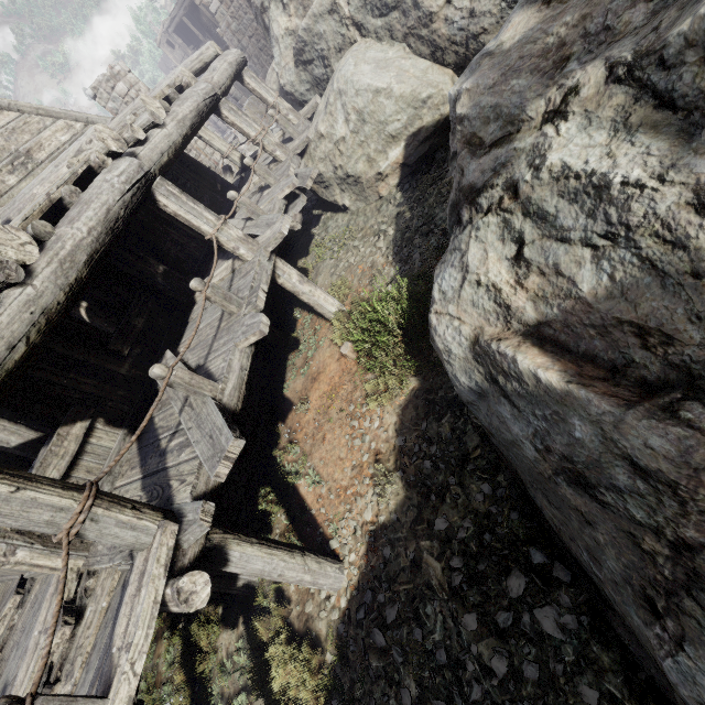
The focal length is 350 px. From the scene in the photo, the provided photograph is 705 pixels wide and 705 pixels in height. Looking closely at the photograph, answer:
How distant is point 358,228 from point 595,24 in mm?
6658

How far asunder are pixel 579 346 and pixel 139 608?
4.02 metres

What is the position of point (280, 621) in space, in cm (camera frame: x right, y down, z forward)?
(-101, 378, 495)

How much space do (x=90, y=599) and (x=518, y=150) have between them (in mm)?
6357

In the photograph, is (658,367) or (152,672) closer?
(658,367)

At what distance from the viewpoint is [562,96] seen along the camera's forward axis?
2211mm

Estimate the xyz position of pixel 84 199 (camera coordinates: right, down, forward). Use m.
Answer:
(-3.43, -1.95, 4.51)

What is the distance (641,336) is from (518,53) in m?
2.32

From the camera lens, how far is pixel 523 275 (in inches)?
102

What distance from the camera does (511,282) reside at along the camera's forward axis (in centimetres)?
269

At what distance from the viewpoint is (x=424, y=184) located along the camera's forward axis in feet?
23.9

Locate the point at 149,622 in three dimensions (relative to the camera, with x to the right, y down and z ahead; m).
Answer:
(-1.70, 2.26, 2.94)

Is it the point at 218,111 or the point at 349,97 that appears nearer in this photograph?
the point at 349,97

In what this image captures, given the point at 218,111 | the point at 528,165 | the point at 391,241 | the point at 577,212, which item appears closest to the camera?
the point at 577,212

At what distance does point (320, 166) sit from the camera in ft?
28.8

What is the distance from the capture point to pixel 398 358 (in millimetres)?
5645

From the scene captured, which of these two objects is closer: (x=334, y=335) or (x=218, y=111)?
(x=334, y=335)

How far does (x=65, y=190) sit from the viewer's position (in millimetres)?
4461

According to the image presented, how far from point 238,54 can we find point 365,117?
4.92 metres

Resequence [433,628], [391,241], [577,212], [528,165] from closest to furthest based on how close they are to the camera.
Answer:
[577,212] → [528,165] → [433,628] → [391,241]

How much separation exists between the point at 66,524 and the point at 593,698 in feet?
14.5

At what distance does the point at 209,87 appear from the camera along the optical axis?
7.76 meters

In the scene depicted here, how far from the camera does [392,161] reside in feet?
25.5
